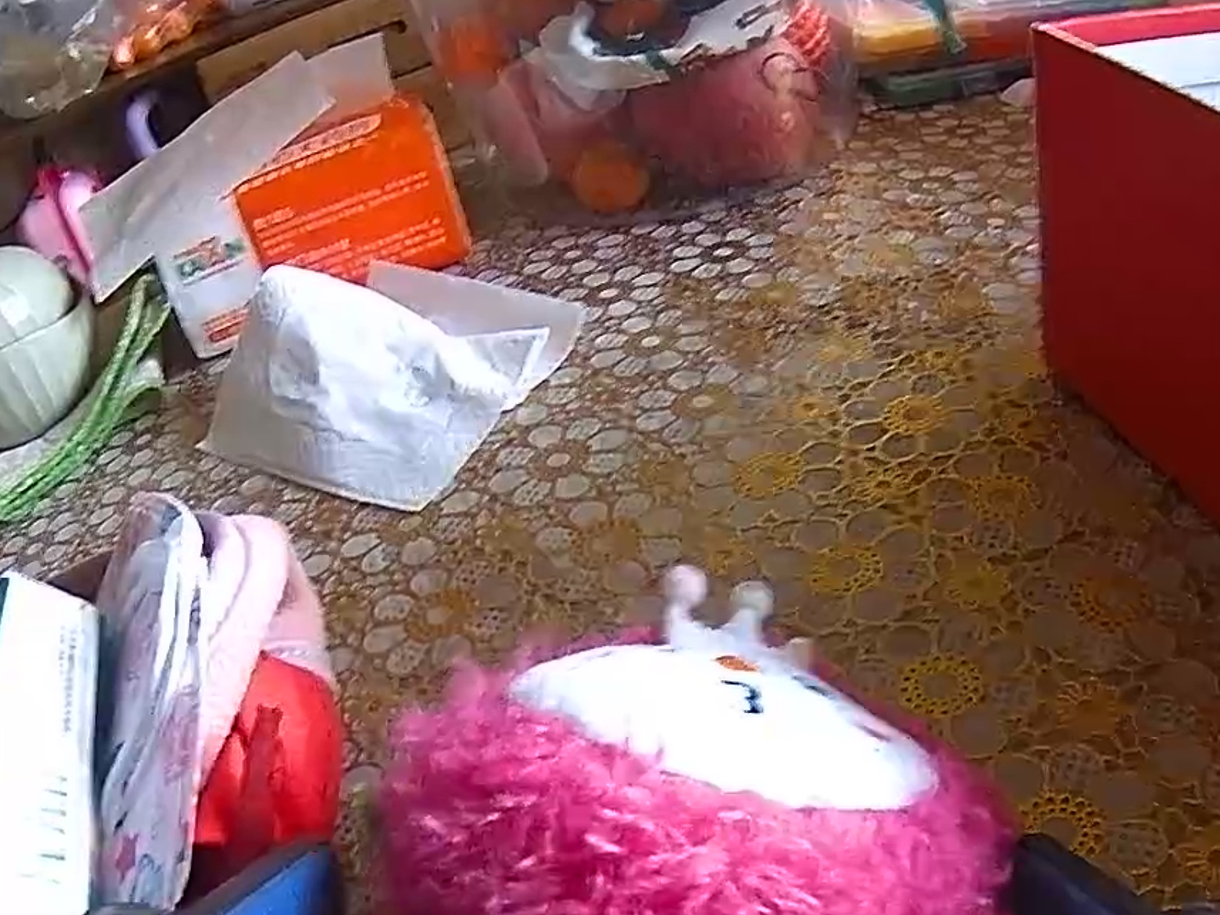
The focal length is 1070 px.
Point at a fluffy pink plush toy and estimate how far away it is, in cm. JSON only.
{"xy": [684, 855], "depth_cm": 12.5}
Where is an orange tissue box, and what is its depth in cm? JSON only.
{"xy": [349, 194], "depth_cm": 40.2}
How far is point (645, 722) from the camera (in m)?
0.142
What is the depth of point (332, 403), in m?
0.350
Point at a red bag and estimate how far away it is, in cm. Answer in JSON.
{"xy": [276, 769], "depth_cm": 16.9}
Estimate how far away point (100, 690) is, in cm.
18.2
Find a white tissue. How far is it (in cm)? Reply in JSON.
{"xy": [385, 386], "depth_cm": 35.2}
